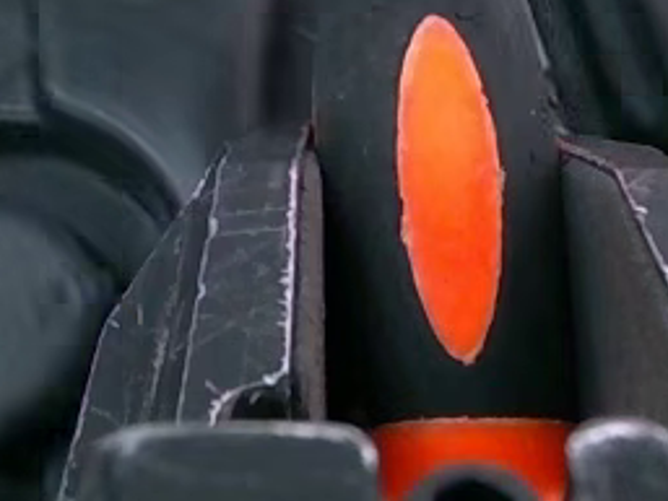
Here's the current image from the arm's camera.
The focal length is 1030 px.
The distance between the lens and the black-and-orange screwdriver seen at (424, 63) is 8.7 cm.
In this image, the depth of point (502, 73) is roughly 8.8 cm.
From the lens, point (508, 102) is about 8.7 cm away.
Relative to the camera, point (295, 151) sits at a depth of 8.5 cm.
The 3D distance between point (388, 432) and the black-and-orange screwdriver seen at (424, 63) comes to 3.1 cm.
